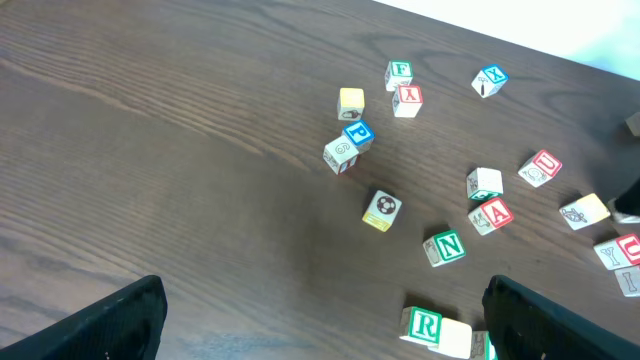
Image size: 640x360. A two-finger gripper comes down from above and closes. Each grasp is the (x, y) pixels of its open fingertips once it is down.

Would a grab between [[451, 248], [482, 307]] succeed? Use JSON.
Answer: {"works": false, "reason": "finger_hits_object"}

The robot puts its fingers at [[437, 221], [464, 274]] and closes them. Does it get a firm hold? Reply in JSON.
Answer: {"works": true}

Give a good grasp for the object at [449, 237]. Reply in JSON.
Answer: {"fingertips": [[426, 222], [457, 280]]}

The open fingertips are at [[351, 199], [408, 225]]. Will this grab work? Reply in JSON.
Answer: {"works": true}

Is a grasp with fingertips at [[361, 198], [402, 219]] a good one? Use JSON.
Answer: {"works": true}

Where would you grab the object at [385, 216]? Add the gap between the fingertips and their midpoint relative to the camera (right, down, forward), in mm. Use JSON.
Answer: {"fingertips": [[359, 203], [399, 225]], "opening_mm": 52, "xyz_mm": [66, 39, 376]}

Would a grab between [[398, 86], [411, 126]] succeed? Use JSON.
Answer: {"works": false, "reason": "blocked"}

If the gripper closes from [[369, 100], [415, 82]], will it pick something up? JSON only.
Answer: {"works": false, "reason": "slips"}

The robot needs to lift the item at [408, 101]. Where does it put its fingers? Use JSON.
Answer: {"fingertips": [[379, 114], [425, 95]]}

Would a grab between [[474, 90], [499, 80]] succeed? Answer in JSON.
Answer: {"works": true}

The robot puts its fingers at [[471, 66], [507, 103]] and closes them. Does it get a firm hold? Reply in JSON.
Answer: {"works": true}

